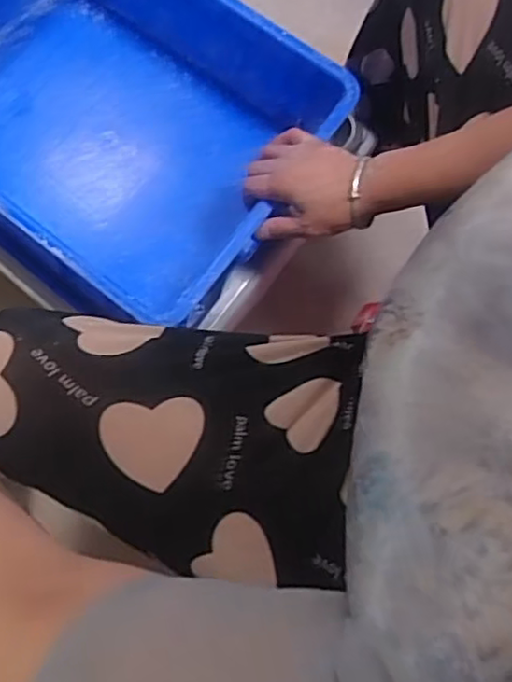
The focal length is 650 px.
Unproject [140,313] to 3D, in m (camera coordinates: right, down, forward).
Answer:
(-0.101, -0.025, 0.561)

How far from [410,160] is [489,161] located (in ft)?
0.20

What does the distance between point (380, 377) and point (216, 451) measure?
0.737 ft

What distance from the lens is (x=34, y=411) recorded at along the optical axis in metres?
0.41

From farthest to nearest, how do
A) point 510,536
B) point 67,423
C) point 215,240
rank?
point 215,240 > point 67,423 > point 510,536

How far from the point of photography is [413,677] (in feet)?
0.58

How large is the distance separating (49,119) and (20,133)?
38mm

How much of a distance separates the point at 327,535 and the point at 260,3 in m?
0.94

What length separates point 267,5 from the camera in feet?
3.48

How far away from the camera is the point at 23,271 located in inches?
25.91

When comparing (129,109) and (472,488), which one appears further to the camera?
(129,109)

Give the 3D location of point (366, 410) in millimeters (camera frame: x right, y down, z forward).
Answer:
(35, 21, 230)

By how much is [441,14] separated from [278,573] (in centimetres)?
45.0

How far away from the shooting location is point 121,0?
73.9cm

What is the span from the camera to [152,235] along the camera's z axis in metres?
0.70

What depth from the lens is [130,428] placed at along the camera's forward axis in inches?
16.62

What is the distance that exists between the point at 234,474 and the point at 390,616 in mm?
252

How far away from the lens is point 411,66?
0.58 meters

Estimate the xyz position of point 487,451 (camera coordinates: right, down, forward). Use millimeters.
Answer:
(70, 32, 221)

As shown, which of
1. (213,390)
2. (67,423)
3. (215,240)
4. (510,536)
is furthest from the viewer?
(215,240)

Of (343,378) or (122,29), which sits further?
(122,29)

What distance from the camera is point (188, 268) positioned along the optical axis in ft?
2.31
